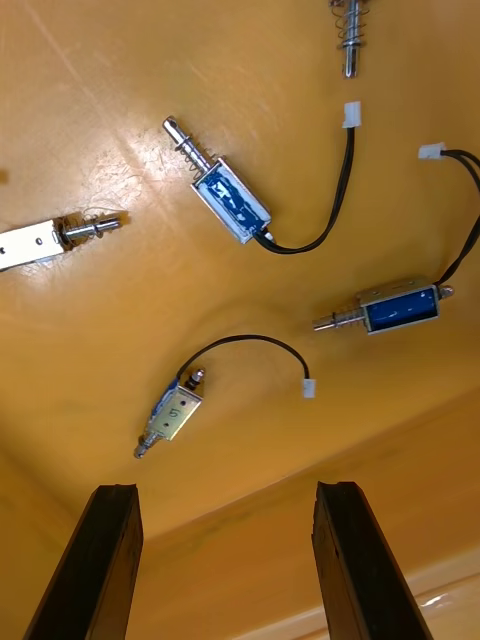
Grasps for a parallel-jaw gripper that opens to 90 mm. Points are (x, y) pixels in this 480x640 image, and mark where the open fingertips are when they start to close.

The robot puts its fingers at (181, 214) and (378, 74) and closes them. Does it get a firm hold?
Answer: No

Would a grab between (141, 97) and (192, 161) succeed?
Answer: No

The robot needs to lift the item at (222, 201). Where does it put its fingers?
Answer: [[152, 107], [328, 252]]

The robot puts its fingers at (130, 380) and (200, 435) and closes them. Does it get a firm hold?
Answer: Yes

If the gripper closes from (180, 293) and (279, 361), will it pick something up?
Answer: No

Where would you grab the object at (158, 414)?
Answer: [[134, 392], [200, 427]]

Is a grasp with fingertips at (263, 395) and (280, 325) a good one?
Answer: No

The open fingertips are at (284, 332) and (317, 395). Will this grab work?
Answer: Yes

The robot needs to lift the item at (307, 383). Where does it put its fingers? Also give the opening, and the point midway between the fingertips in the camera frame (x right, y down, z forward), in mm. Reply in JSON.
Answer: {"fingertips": [[272, 372], [330, 354]], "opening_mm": 28, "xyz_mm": [33, 25, 183]}

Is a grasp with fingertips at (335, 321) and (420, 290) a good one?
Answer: No

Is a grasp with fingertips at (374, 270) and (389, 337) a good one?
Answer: Yes

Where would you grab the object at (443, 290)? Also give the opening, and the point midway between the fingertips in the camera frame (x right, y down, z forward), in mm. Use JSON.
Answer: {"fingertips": [[368, 266], [385, 343]], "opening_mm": 39, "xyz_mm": [65, -2, 173]}

